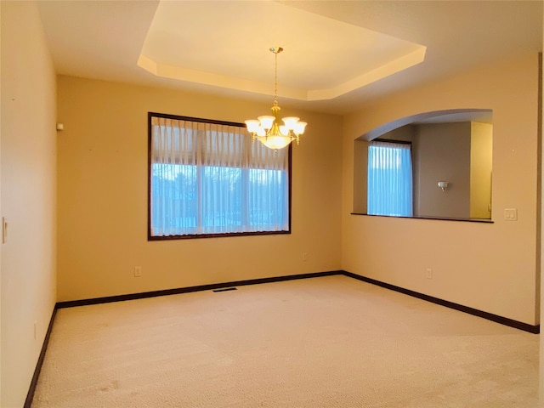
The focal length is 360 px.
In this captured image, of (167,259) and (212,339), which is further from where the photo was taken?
(167,259)

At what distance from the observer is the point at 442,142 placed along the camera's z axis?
683cm

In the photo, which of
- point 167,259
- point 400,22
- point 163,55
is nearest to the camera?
point 400,22

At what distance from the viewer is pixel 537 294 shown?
3316mm

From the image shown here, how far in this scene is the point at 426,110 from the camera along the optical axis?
171 inches

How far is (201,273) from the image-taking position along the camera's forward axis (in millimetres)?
4785

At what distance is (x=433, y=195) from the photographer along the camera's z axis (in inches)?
272

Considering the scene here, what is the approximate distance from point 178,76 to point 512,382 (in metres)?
4.22

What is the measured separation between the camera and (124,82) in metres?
4.24

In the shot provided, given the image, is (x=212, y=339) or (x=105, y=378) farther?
(x=212, y=339)

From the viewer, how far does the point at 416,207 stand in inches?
275

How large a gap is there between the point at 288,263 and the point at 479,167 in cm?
405

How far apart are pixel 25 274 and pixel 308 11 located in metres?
2.63

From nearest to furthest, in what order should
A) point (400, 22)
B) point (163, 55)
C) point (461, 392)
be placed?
point (461, 392) < point (400, 22) < point (163, 55)

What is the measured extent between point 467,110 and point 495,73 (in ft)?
1.63

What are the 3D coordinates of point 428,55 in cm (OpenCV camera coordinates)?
(151, -143, 344)

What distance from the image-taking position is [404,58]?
3.80m

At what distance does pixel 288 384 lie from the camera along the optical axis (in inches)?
93.6

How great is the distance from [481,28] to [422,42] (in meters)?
0.45

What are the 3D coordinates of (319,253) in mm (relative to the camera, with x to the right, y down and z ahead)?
(751, 792, 5688)

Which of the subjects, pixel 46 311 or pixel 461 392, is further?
pixel 46 311

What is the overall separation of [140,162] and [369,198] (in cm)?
382

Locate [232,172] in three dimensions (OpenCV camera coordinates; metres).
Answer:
(-0.55, -0.44, 4.96)
